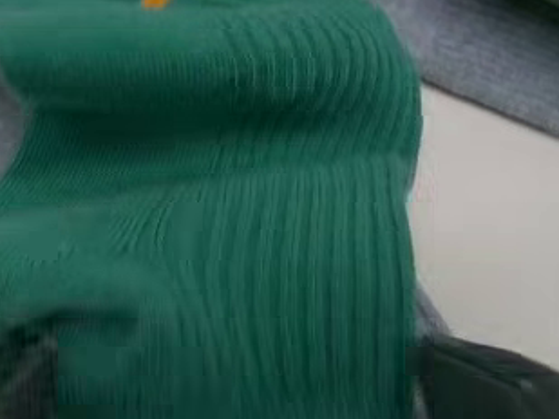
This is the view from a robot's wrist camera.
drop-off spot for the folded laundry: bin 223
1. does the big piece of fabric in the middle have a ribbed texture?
yes, it has ribbed lines running all along it.
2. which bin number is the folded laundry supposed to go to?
bin 223
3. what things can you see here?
green ribbed fabric, grey fabric, a white surface and dark gripper parts
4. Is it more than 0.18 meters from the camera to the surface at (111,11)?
Nope.
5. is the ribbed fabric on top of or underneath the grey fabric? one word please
on
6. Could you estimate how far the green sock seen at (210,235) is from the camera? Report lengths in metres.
0.099 meters.
